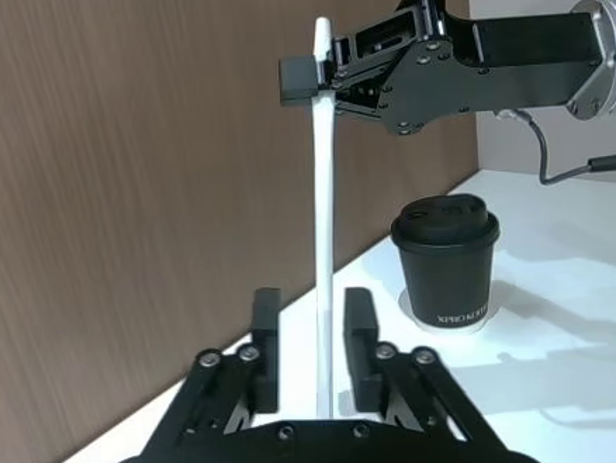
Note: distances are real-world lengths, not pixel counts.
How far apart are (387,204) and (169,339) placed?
332 millimetres

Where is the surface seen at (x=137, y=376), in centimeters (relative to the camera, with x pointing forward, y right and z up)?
(45.9, -14.1, -11.9)

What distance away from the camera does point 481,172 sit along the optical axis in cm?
87.0

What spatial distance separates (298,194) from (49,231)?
10.08 inches

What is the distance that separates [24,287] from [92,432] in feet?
0.445

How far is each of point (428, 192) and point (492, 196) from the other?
0.093 m

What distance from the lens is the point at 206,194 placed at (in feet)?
1.556

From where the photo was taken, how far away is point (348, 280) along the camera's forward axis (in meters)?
0.594

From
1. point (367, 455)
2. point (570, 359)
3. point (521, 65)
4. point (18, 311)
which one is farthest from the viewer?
point (570, 359)

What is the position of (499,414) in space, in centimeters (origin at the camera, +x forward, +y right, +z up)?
(40.1, 13.5, -12.8)

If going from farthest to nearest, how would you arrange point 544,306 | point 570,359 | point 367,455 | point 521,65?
point 544,306, point 570,359, point 521,65, point 367,455

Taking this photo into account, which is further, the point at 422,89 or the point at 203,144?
the point at 203,144

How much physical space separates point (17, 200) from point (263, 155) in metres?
0.226

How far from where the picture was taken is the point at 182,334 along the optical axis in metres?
0.487

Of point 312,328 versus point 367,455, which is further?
point 312,328

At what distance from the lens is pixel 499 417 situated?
1.306 feet

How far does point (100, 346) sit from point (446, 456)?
14.00 inches

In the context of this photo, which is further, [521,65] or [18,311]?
[18,311]

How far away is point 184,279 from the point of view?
1.561 ft

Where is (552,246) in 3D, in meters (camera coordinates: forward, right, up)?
(0.626, 0.272, -0.017)

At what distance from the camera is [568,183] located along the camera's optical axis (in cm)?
78.6

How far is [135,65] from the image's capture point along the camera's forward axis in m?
0.400

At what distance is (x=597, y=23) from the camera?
24.2 cm
